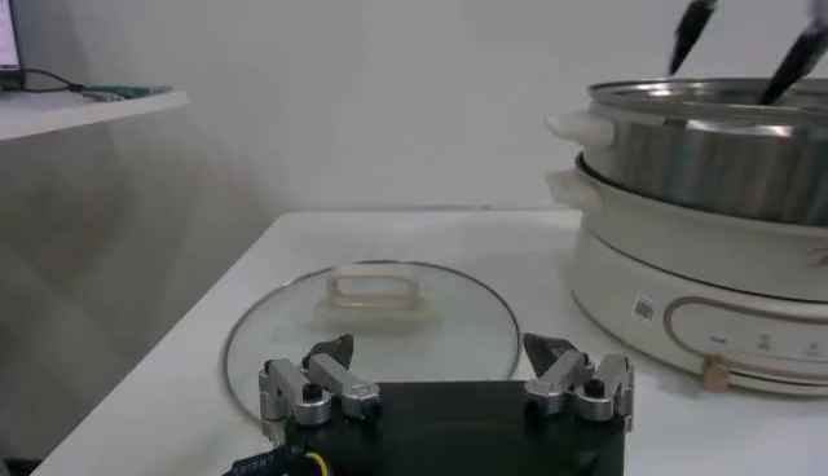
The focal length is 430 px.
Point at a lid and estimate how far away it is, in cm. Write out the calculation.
Pixel: (430, 321)
Edges: (223, 355), (509, 308)
Apparent size = sqrt((509 - 223)^2 + (355 - 308)^2) = 290 px
True size: about 28.7 cm
Distance from the camera = focal length * true size / apparent size = 430 * 28.7 / 290 = 42.6 cm
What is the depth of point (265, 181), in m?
0.740
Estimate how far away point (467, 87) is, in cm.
65.9
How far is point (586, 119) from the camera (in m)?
0.369
